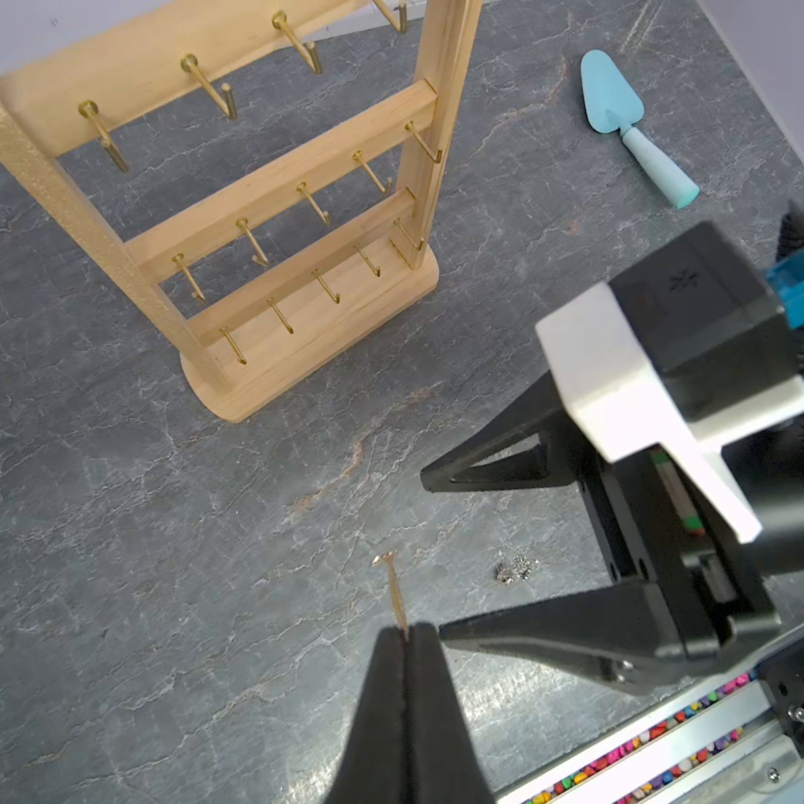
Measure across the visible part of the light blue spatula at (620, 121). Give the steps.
Actual size ≈ 19.5 cm
Edge pixels: (581, 62), (679, 208)
Apparent size = √((679 − 581)² + (208 − 62)²) = 176 px
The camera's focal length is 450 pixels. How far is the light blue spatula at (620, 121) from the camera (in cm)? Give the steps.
Depth = focal length × actual size / apparent size = 450 × 19.5 / 176 = 49.9 cm
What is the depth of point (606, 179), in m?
0.503
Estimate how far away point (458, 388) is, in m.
0.427
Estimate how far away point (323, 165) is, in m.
0.262
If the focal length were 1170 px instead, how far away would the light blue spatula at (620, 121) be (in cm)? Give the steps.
Depth = focal length × actual size / apparent size = 1170 × 19.5 / 176 = 129.6 cm
